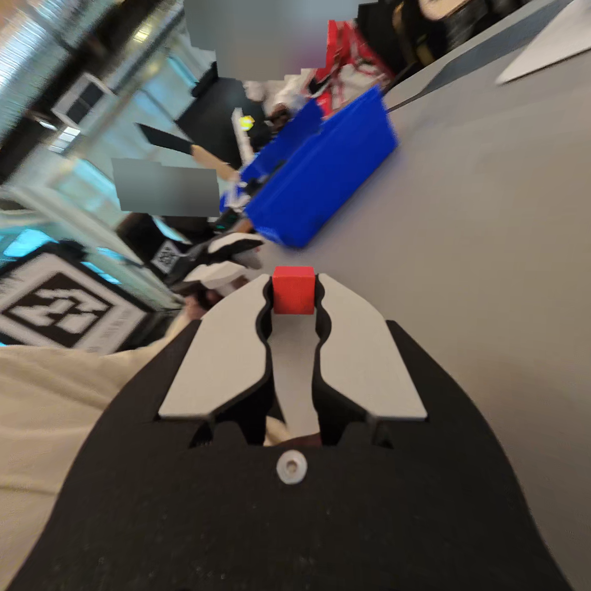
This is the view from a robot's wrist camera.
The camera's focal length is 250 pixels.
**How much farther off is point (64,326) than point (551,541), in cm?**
48.1

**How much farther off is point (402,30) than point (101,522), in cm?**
109.2

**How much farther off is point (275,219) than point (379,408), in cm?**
35.1

